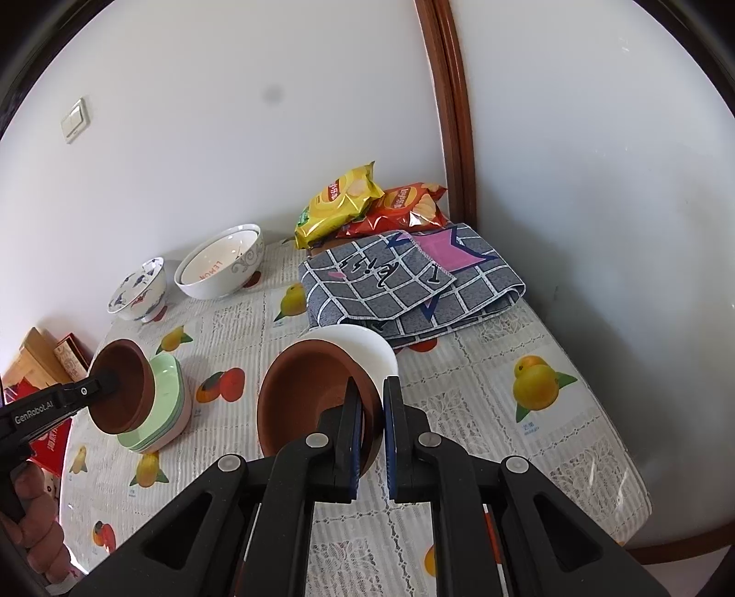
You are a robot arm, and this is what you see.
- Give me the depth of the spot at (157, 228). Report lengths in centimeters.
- About 50.0 cm.
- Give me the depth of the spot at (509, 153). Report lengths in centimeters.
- About 40.8 cm.
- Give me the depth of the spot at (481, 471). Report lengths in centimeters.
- About 6.8 cm.
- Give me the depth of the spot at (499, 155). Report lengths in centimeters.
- About 43.9 cm.
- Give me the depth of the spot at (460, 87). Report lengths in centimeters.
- About 41.4 cm.
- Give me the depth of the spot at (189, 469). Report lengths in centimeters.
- About 24.7 cm.
